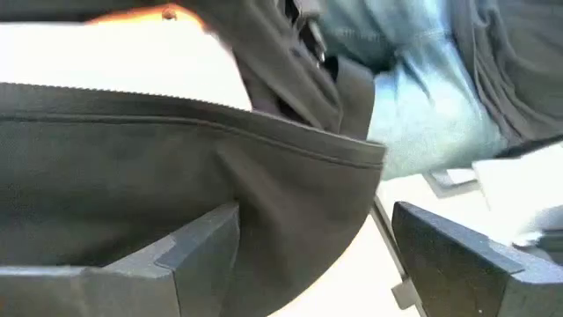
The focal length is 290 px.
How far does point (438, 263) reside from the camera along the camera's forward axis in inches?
2.93

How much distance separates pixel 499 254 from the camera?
62 mm

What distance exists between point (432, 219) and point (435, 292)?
0.065ft

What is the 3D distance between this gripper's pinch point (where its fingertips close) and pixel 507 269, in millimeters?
64

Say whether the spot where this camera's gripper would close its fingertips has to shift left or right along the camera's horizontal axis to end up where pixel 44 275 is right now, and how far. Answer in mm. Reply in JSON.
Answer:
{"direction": "left", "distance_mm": 39}

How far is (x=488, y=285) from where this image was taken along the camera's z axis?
0.188ft

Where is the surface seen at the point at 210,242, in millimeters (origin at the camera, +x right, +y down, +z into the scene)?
(-20, 22, 77)

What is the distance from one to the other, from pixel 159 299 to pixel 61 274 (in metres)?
0.023

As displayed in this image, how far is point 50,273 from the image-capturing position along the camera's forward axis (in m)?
0.035

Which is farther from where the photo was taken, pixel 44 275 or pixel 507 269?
pixel 507 269

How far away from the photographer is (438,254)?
0.074m

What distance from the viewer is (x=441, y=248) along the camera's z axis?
7.3 centimetres

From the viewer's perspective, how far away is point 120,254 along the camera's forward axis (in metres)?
0.107

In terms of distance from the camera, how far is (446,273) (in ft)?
0.232

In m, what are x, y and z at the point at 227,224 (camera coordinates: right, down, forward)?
(-0.018, 0.020, 0.089)

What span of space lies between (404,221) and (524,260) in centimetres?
3.1

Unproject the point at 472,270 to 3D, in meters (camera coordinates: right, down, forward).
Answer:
(0.041, 0.024, 0.062)

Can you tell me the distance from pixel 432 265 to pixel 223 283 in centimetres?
6.2

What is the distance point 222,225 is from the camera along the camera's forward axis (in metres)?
0.084

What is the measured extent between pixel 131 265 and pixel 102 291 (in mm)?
21
